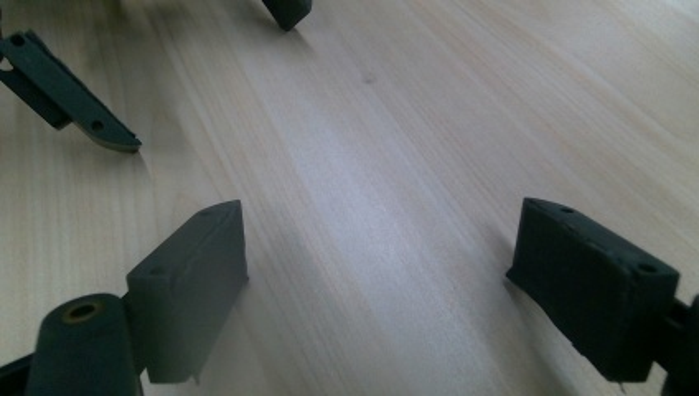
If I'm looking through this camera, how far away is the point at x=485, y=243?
approx. 10.9 cm

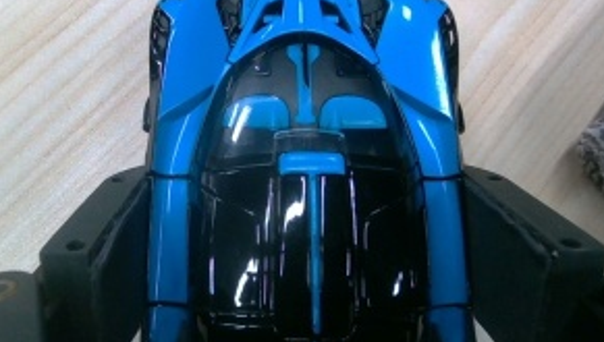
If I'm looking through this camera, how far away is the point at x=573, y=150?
approx. 12.4 cm

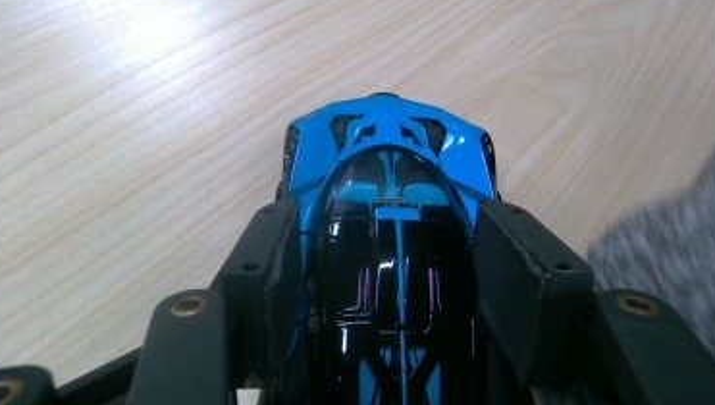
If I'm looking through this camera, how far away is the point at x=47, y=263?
approx. 12.9 cm

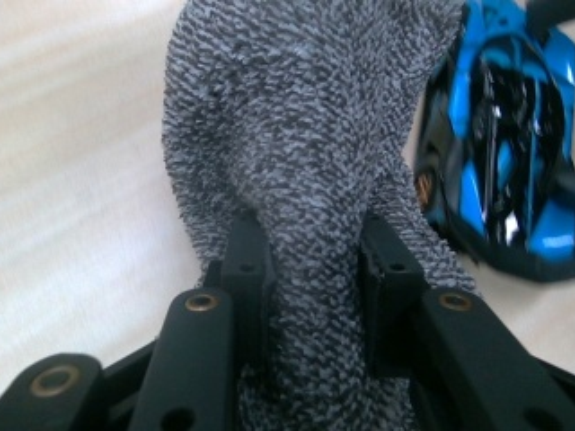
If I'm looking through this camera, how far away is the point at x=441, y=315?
approx. 6.3 cm

